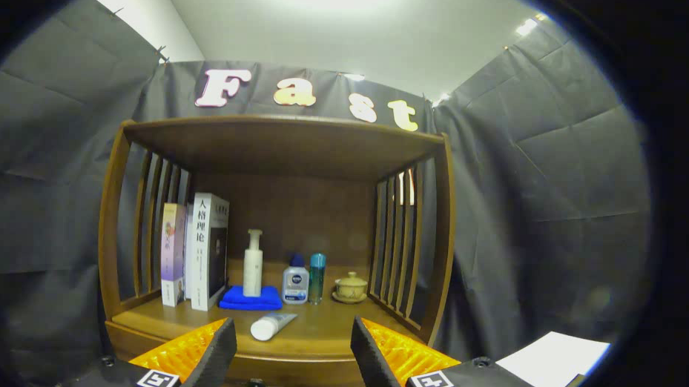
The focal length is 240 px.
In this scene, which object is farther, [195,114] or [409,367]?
[195,114]

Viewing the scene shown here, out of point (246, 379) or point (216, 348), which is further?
point (246, 379)

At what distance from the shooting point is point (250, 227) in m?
0.606

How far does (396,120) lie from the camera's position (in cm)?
137.4

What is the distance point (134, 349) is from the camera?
18.9cm

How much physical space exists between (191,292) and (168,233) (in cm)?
14.1

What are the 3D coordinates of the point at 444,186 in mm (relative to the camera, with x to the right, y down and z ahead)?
(162, -17, 371)

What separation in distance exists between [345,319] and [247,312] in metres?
0.201

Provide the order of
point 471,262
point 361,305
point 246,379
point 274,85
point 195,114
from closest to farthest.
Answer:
1. point 246,379
2. point 361,305
3. point 471,262
4. point 195,114
5. point 274,85

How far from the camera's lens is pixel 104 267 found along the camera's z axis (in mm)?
216

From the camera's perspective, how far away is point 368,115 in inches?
52.14

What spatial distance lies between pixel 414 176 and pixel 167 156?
0.538 m

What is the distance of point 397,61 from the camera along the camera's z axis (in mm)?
1704

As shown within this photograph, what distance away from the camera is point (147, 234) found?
1.184 feet

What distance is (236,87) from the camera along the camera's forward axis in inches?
47.87

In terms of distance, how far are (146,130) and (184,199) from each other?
312 millimetres

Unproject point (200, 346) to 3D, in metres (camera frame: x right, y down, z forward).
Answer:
(-0.067, 0.084, 0.079)

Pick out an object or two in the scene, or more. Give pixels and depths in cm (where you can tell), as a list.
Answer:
- small clear bottle [296,285]
- drawer [279,379]: 23.4 cm
- white tube [272,326]: 29.3 cm
- blue cloth [240,302]: 41.3 cm
- pump bottle [253,265]: 49.0 cm
- wooden cabinet [279,245]: 61.3 cm
